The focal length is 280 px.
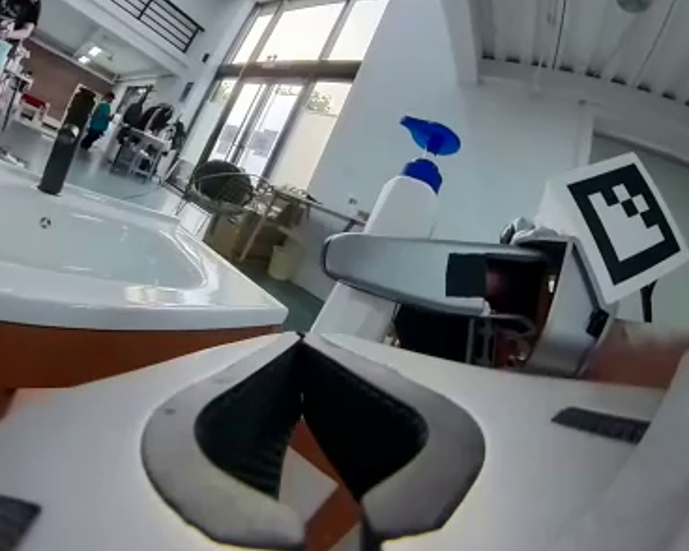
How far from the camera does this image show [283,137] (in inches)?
134.36

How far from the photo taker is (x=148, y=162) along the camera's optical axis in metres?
3.679

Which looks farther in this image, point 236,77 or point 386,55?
point 236,77

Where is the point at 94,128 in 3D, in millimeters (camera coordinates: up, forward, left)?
(2667, 3814, 4988)

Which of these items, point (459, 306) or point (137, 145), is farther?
point (137, 145)

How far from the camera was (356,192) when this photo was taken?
8.702 feet

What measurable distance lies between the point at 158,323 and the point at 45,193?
13.21 inches

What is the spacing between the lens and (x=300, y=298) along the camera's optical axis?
2303 mm

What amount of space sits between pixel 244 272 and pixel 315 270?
2.098ft

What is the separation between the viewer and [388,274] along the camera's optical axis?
133 millimetres

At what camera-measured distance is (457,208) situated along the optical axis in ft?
7.507

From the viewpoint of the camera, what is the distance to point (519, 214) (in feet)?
6.877

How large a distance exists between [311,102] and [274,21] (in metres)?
2.382

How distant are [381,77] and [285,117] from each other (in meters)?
1.559

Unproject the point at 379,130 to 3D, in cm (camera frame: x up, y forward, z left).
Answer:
(140.3, 256.3, -38.0)

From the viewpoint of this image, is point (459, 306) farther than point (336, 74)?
No

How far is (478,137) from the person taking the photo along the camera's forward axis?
219.6cm
